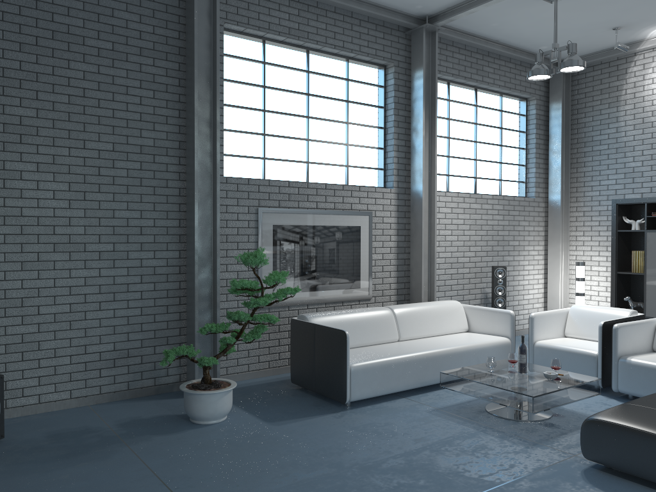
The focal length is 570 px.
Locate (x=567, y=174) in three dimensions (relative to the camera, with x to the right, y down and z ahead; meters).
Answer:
(3.54, -1.06, 8.40)

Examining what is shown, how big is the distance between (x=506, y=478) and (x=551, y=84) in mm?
6624

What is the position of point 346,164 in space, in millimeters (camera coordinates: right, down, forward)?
(220, -949, 6601)

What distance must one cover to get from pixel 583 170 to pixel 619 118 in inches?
33.4

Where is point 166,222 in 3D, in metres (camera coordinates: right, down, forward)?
(-1.47, -0.21, 5.18)

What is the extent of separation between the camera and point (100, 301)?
486 cm

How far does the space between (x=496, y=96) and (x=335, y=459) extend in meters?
6.18

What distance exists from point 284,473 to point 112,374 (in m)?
2.20

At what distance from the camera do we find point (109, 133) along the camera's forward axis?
4875 millimetres

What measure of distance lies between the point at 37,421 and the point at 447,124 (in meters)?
5.81

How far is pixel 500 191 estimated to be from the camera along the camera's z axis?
27.0 feet

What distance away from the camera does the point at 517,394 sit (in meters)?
4.51

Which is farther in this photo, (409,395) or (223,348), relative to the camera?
(409,395)

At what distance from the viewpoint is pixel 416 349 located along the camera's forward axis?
5.29 m

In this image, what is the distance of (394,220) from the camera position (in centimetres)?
680

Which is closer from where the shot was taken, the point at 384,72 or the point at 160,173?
the point at 160,173

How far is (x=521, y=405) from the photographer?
4223 millimetres

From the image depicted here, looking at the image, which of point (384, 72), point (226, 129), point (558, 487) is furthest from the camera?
point (384, 72)

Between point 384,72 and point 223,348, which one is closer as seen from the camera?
point 223,348

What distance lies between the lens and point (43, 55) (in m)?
4.57

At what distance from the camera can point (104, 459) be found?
3.65 meters

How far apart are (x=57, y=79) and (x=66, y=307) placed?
1.87m

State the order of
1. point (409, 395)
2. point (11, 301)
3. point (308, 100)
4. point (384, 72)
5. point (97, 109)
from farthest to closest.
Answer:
point (384, 72) → point (308, 100) → point (409, 395) → point (97, 109) → point (11, 301)
